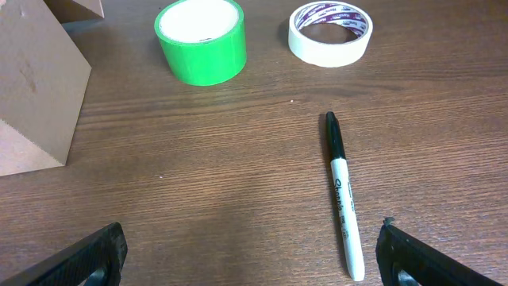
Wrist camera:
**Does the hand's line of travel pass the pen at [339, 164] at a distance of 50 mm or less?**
no

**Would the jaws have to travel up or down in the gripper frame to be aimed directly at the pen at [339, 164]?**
down

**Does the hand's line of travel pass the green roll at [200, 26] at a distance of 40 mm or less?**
no

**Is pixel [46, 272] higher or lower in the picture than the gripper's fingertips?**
lower

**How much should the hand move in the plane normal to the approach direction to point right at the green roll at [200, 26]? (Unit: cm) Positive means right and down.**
[-6.0, -6.9]

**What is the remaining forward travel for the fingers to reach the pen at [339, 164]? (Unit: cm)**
10.8

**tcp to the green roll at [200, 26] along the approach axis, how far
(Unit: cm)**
24.9

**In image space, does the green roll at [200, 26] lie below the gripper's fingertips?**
no

